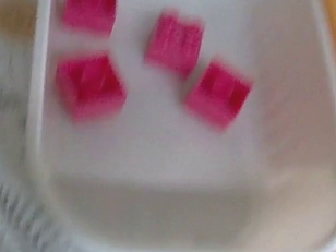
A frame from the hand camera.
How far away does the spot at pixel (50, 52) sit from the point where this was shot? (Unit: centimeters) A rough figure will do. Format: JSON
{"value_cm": 26}
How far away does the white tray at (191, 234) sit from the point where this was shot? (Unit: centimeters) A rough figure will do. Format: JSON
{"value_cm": 24}
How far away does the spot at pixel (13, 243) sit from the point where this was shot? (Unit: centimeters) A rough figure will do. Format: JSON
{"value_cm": 21}
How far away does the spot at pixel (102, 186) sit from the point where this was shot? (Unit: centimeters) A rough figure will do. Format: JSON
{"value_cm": 24}
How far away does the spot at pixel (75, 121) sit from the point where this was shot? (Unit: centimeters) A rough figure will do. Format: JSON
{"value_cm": 25}
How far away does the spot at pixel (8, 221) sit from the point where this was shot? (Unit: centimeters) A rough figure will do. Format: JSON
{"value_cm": 21}
